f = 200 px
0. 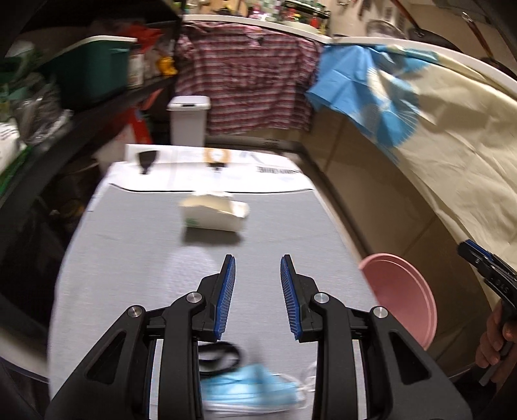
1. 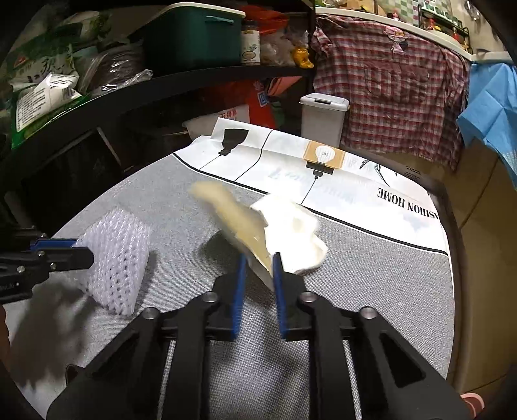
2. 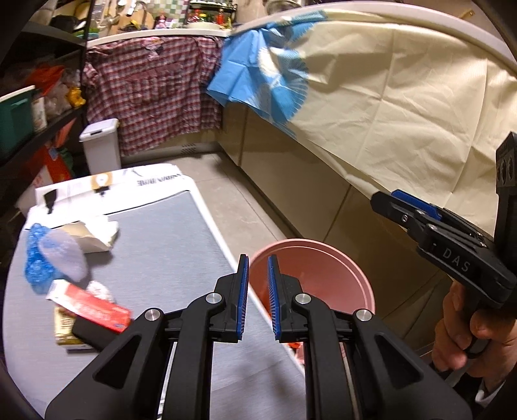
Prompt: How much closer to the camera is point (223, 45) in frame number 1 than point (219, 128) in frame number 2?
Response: 76.9 centimetres

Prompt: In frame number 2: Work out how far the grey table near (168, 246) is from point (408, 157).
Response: 42.7 centimetres

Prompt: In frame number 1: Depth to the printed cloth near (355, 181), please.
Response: 24.8 centimetres

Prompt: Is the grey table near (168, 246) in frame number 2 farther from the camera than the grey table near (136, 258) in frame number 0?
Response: yes

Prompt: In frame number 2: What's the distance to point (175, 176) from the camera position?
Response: 43.2 centimetres

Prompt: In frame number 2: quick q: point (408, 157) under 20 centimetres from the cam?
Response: no

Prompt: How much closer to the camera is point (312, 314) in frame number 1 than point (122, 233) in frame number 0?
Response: 18.6 centimetres

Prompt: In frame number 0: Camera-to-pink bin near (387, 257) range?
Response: 37.7 centimetres

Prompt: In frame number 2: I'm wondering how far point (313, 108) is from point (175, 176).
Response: 36.7 centimetres

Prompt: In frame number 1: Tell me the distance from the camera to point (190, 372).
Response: 4.0 centimetres

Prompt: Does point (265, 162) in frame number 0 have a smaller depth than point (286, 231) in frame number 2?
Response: yes

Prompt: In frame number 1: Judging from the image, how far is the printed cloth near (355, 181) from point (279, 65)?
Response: 70.8 centimetres

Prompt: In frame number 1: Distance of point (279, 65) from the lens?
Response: 66.2 centimetres

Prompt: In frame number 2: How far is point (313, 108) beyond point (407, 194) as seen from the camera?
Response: 26.2 centimetres

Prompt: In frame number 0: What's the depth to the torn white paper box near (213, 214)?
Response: 26.0 centimetres

